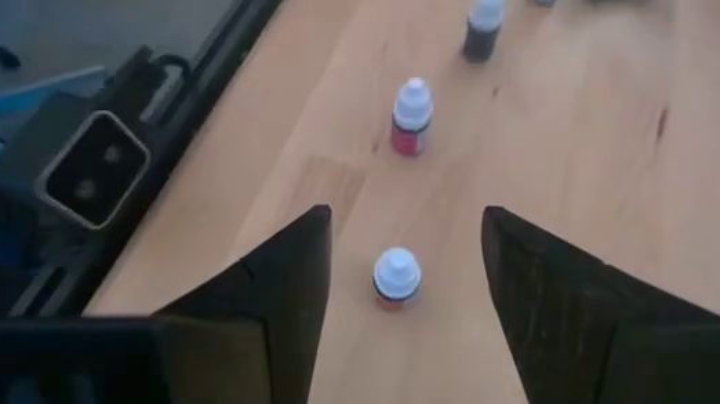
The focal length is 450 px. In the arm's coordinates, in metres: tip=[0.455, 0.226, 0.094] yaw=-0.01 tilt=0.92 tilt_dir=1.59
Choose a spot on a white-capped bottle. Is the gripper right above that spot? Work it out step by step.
White-capped bottle: pixel (396, 280)
Spot straight below the gripper: (401, 322)
Gap right in the picture ≈ -0.003 m
Gap up in the picture ≈ 0.007 m
Picture right, in the arm's axes = (cos(yaw), sin(yaw)) = (cos(-0.01), sin(-0.01)) = (1.000, -0.010)
Picture up, in the arm's axes = (-sin(yaw), cos(yaw)) = (0.010, 1.000)
Move = gap right × picture right + gap up × picture up = -0.003 × (1.000, -0.010) + 0.007 × (0.010, 1.000) = (-0.003, 0.007) m
Target = tip + move = (0.455, 0.226) + (-0.003, 0.007) = (0.452, 0.233) m
Distance to move = √((-0.003)² + 0.007²) = 0.008 m
Lined up (within 0.02 m)? 0.008 < 0.02, so yes
